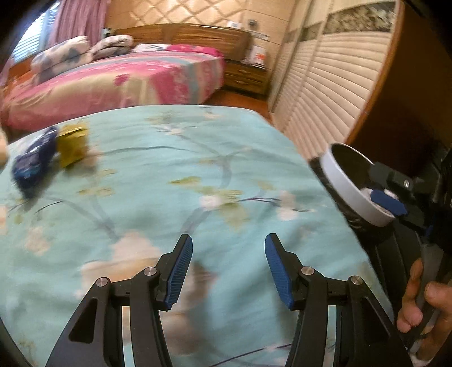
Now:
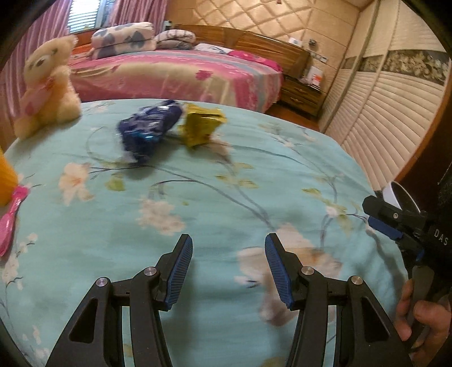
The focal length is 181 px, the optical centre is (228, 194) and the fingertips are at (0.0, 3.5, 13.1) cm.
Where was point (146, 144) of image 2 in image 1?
[26, 179]
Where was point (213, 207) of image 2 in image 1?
[68, 224]
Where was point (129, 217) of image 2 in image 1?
[22, 244]
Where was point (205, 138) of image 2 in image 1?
[77, 154]
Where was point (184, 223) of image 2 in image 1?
[49, 243]
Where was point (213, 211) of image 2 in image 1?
[68, 228]
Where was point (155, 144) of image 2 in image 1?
[38, 175]
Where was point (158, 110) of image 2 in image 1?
[39, 142]
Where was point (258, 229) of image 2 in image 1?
[100, 241]
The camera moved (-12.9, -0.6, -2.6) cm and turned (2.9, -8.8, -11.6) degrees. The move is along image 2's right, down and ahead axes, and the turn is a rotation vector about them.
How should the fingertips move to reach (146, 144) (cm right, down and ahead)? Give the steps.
Match in image 1: (26, 179)
Lens distortion: too large to triangulate
Depth ≈ 17.1 cm
Right of the camera ≈ -8.7 cm
Down from the camera ≈ -5.4 cm
Offset = (right, down, depth) - fingertips = (-8.7, -5.4, 17.1) - (0.0, 3.5, 13.1) = (-8.7, -8.9, 4.0) cm
Between the fingers? no
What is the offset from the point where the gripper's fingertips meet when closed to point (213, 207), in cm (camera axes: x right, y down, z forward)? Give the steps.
Match in image 1: (68, 224)
Lens distortion: too large to triangulate
Depth ≈ 17.4 cm
Right of the camera = (x - centre x) × depth / focal length = (213 - 228) × 17.4 / 181 = -1.4 cm
Down from the camera = (y - centre y) × depth / focal length = (207 - 194) × 17.4 / 181 = 1.2 cm
Offset = (right, down, depth) - fingertips = (-1.4, 1.2, 17.4) - (0.0, 3.5, 13.1) = (-1.4, -2.3, 4.3) cm
Between the fingers? no
